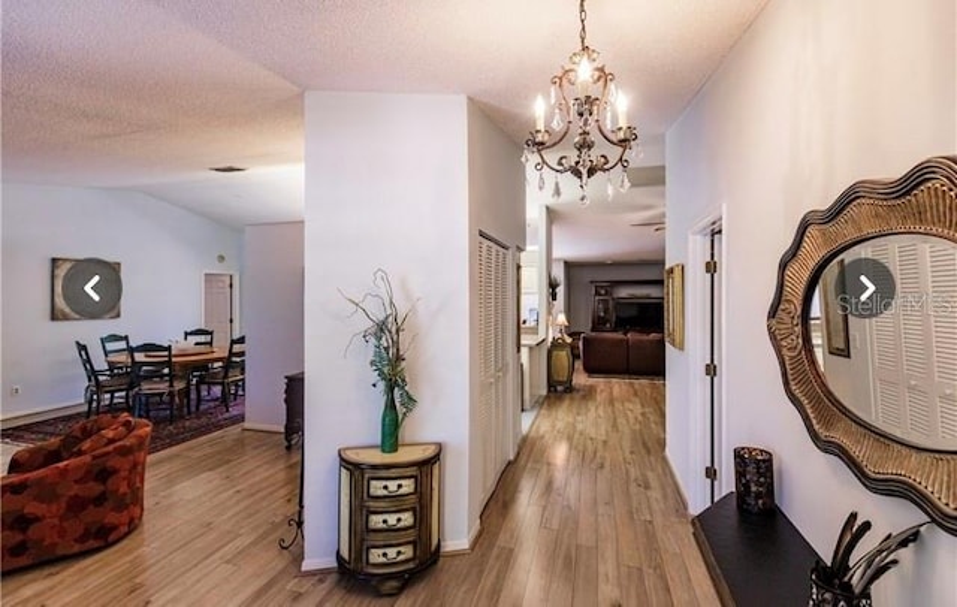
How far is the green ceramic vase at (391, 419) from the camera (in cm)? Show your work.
Opposite edges: (392, 386), (388, 453)
Physical size ≈ 37.7 cm
Size in the image = √((392 - 388)² + (453 - 386)²) = 67 px
Focal length ≈ 480 px
Depth = focal length · physical size / size in the image = 480 · 37.7 / 67 = 270.1 cm
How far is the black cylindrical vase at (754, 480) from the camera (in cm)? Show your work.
Opposite edges: (753, 446), (755, 514)
Physical size ≈ 26.1 cm
Size in the image = √((755 - 753)² + (514 - 446)²) = 68 px
Depth = focal length · physical size / size in the image = 480 · 26.1 / 68 = 184.2 cm
